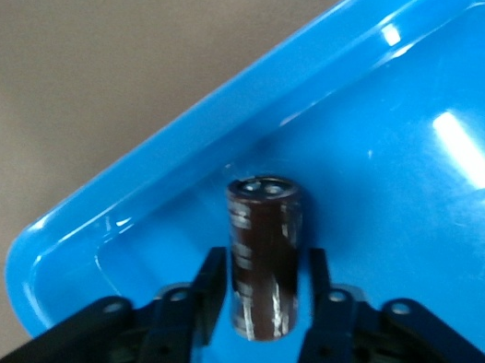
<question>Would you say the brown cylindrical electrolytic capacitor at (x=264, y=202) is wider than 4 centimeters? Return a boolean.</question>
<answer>False</answer>
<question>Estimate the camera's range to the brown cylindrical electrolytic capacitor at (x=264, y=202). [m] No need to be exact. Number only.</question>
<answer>0.13</answer>
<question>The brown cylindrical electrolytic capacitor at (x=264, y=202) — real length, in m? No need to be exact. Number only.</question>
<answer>0.07</answer>
